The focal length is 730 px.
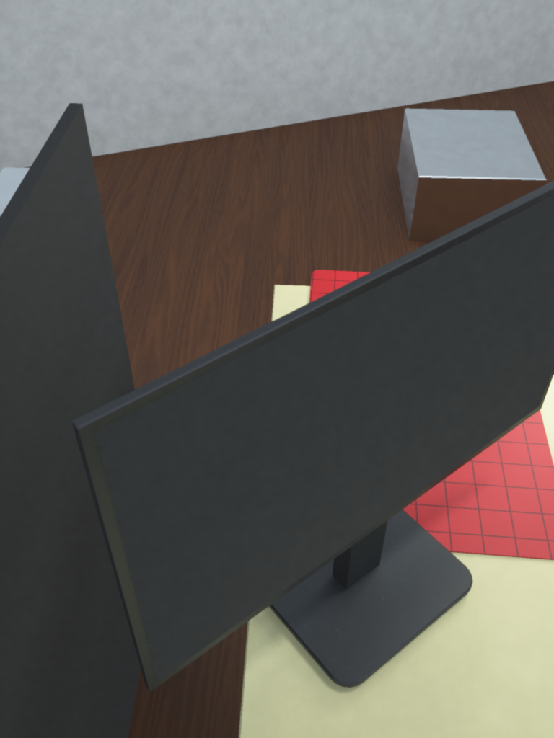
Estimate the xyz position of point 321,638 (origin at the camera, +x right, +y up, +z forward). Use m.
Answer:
(0.050, -0.304, 0.815)

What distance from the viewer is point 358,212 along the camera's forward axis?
317.7 cm

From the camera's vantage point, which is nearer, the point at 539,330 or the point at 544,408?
the point at 539,330

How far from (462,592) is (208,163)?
298.1cm

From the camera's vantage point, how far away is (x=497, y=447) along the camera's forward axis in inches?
40.80

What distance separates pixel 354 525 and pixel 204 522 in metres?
0.235

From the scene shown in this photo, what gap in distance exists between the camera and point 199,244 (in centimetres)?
298.7

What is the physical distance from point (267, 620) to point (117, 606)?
69.8 cm

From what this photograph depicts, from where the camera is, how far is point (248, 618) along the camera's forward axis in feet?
2.315

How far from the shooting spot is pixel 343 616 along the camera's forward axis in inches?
32.88

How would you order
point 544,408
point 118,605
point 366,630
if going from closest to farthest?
point 366,630 < point 544,408 < point 118,605

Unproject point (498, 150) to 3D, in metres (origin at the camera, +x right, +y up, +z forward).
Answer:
(0.903, 0.894, 2.964)

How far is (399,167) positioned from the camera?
3375mm

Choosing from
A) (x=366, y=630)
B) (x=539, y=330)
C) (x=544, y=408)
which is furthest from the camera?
(x=544, y=408)

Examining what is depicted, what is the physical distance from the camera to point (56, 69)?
3.233 m

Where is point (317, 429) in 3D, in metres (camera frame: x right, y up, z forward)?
(0.033, -0.049, 0.589)

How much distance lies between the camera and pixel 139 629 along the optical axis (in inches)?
23.01

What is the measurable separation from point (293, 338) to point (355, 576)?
1.485 feet

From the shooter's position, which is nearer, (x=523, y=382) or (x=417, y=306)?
(x=417, y=306)

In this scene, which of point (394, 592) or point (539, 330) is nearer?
point (539, 330)

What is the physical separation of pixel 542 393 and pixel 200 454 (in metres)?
0.539

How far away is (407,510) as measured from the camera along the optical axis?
95.6 cm

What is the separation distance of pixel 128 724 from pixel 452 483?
1029 millimetres
